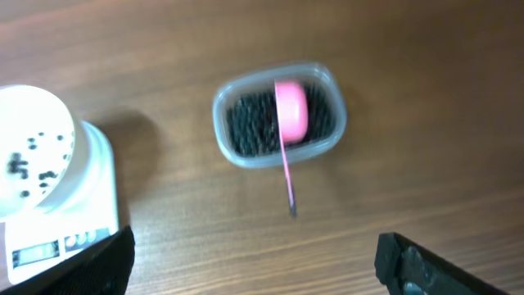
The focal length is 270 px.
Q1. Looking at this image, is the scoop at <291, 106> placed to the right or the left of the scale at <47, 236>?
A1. Right.

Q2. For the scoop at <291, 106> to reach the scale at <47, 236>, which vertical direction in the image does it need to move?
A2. Down.

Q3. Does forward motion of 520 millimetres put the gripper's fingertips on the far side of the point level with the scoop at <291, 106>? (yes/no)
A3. Yes.

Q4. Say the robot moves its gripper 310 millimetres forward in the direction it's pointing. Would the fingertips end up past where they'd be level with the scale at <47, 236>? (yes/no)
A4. Yes.

